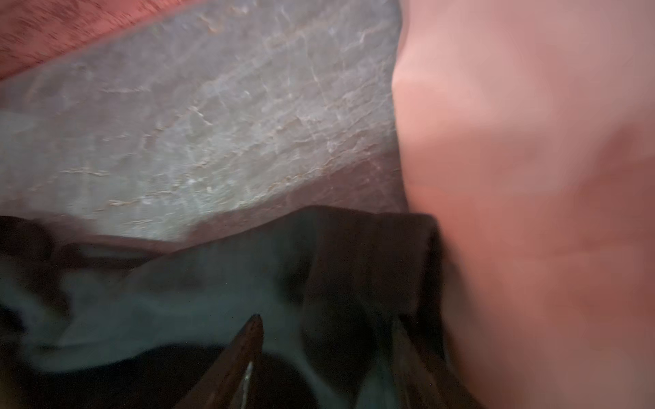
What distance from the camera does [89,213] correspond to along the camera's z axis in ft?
0.62

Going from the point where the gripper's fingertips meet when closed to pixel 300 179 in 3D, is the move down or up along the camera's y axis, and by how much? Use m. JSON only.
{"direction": "up", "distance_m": 0.061}

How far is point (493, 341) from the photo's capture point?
0.07 metres

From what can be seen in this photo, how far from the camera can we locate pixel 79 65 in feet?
0.77

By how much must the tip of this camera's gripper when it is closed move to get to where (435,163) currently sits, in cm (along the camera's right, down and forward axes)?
(5.0, -6.5, 0.6)

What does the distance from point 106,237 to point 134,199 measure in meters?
0.04

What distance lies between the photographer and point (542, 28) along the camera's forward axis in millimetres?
79

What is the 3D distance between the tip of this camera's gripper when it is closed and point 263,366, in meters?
0.05

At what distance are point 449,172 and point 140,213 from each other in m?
0.20

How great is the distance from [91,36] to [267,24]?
255mm

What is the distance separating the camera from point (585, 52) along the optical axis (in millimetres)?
77

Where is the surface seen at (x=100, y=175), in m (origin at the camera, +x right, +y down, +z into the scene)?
(-0.188, -0.018, 0.194)

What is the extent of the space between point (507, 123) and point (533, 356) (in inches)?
2.94

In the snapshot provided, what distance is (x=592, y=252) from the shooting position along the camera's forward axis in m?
0.07

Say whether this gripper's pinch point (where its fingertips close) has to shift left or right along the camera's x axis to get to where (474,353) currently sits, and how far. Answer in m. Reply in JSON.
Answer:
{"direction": "right", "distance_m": 0.052}

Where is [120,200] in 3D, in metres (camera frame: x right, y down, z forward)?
(-0.160, 0.001, 0.181)

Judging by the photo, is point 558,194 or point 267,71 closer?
point 558,194

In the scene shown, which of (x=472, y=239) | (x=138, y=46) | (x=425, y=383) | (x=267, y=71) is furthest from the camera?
(x=138, y=46)

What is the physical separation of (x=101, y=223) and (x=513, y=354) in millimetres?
262

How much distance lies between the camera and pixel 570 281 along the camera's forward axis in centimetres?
6.9

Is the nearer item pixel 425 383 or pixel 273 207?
pixel 425 383

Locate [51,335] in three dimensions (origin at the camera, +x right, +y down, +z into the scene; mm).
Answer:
(-165, 78, 139)

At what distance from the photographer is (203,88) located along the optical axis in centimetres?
17.4

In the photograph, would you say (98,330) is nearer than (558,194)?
No

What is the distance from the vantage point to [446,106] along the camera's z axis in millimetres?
99

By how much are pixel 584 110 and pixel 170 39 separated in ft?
0.88

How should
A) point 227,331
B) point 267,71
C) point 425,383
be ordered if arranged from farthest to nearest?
1. point 267,71
2. point 227,331
3. point 425,383
